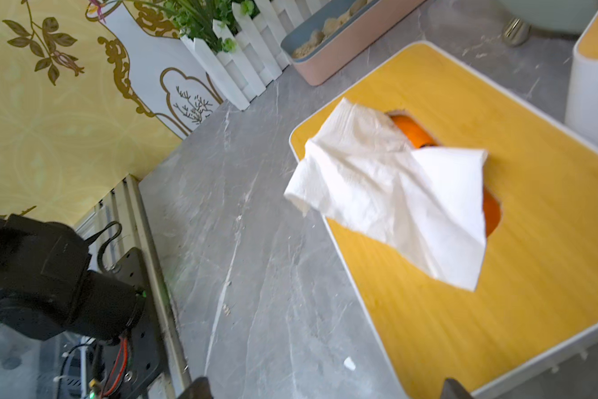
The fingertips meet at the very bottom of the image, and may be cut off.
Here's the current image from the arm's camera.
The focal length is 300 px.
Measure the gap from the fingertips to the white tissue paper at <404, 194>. 103 millimeters
